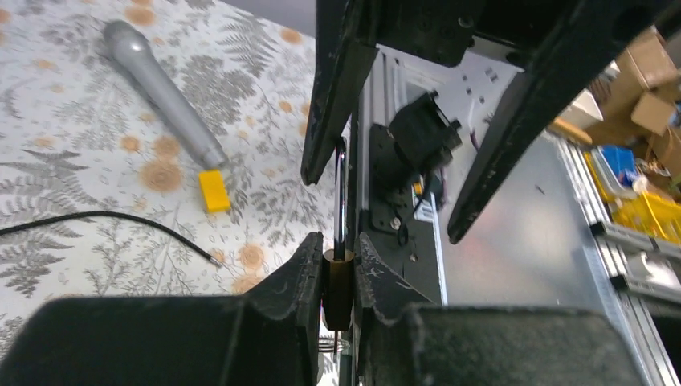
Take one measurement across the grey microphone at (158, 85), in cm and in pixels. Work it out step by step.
Real size ≈ 23.5 cm
Edge pixels: (108, 22), (224, 166)
Size in pixels = sqrt((224 - 108)^2 + (166 - 22)^2) = 185 px
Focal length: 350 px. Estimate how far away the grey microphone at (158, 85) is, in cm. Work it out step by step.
Depth = focal length * real size / size in pixels = 350 * 23.5 / 185 = 44.5 cm
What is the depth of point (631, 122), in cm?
257.6
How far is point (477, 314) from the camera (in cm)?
3.3
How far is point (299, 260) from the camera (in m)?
0.108
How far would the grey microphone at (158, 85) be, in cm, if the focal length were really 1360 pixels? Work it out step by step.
Depth = focal length * real size / size in pixels = 1360 * 23.5 / 185 = 172.8 cm
